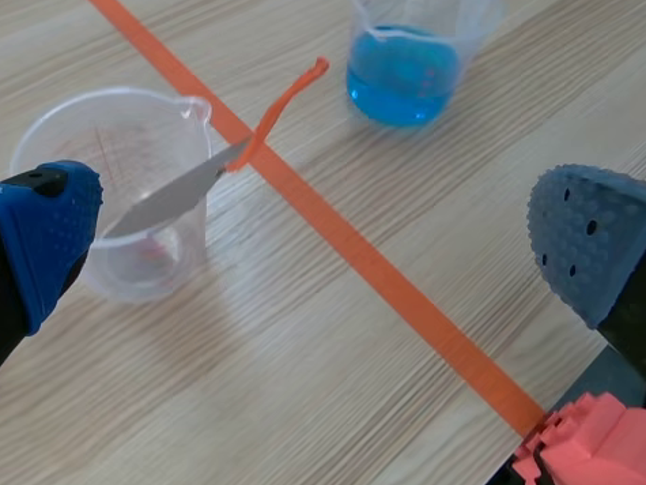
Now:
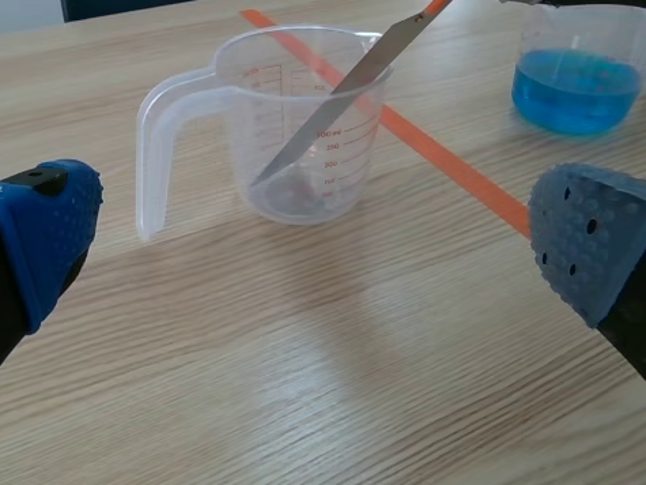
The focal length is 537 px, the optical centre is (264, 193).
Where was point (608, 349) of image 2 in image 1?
[418, 391]
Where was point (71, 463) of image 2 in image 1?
out of view
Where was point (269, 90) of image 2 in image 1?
[89, 155]
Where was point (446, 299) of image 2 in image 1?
[287, 363]
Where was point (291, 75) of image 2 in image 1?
[110, 138]
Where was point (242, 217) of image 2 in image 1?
[86, 294]
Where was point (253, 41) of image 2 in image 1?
[58, 118]
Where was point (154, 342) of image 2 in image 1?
[17, 477]
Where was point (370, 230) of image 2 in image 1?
[215, 289]
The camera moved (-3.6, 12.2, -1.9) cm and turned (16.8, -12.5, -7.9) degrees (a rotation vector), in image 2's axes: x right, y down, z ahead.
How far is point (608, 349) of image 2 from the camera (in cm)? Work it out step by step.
Match in image 1: (418, 391)
Lens distortion: small
Without the rotation = (418, 391) rotated by (-16.8, 12.5, 7.9) degrees = (550, 669)
Disparity in y = 669 - 349 = 320 px
Pixels from centre = 669 - 193 = 476 px
Depth = (focal length × move down - pixels from centre × move ahead) / disparity = (537 × 12.2 - 476 × (-1.9)) / 320 = (6551.4 - (-904.4)) / 320 = 7455.8 / 320 = 23.3 cm
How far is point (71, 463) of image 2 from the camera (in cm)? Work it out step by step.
Match in image 1: out of view, so can't triangulate
Estimated depth ≈ 19.8 cm
